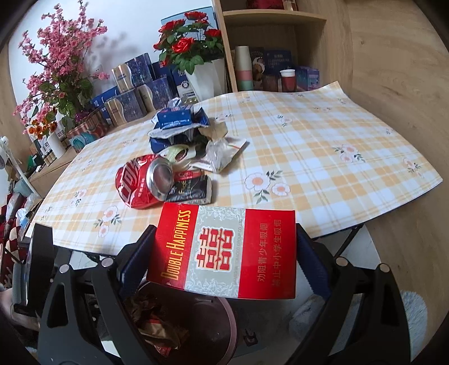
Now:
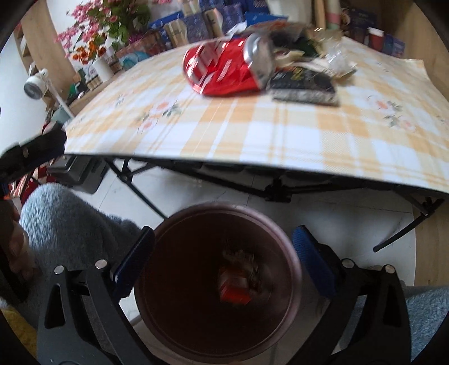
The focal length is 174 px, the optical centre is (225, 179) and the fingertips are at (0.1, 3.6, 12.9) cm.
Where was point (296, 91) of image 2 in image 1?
[181, 202]
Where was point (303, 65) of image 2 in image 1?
[195, 165]
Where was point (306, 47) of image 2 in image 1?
[203, 139]
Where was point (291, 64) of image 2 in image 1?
[187, 165]
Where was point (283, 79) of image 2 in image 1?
[174, 194]
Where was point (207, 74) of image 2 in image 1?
[131, 192]
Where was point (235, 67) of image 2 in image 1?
[145, 189]
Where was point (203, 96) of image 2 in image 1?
[132, 208]
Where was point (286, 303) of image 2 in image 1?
[228, 329]
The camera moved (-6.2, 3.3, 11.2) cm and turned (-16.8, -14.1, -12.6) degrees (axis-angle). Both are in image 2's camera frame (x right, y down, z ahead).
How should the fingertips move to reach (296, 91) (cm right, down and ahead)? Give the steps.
Match in image 1: (181, 202)
Lens distortion: too large to triangulate
Depth ≈ 13.1 cm
Right of the camera ≈ 6.4 cm
Down from the camera ≈ -7.9 cm
From the fingertips = (right, down, depth) - fingertips = (6.4, -7.9, 13.1) - (0.1, 3.6, 12.9) = (6.3, -11.5, 0.2) cm
Between the fingers? no
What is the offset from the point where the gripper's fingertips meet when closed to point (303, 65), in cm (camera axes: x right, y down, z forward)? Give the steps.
Match in image 1: (195, 165)
Lens distortion: too large to triangulate
Depth ≈ 16.6 cm
Right of the camera ≈ 9.9 cm
Down from the camera ≈ -14.3 cm
From the fingertips = (right, down, depth) - fingertips = (9.9, -14.3, 16.6) - (0.1, 3.6, 12.9) = (9.8, -17.9, 3.7) cm
Between the fingers? no
